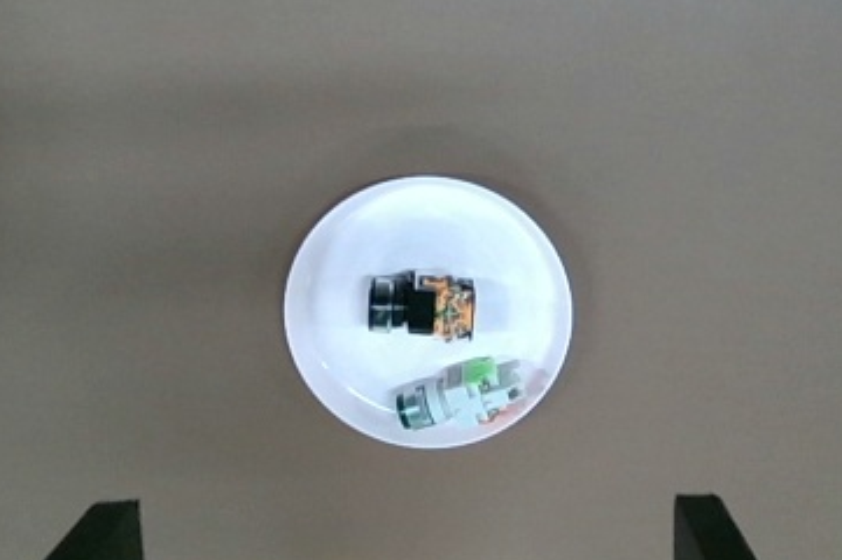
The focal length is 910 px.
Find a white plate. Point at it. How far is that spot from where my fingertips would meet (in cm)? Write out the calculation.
Where the fingertips would meet: at (407, 514), depth ~ 16.4 cm
White plate: at (448, 227), depth ~ 57.9 cm
Ahead = object depth - fingertip depth = 57.9 - 16.4 = 41.5 cm
Right of the fingertips ~ -0.1 cm
Down from the fingertips ~ -3.3 cm
Total distance = sqrt(ahead**2 + right**2 + down**2) = sqrt(41.5**2 + (-0.1)**2 + (-3.3)**2) = 41.6 cm
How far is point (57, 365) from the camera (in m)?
0.611
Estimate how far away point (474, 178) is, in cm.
57.9
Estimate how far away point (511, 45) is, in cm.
55.9
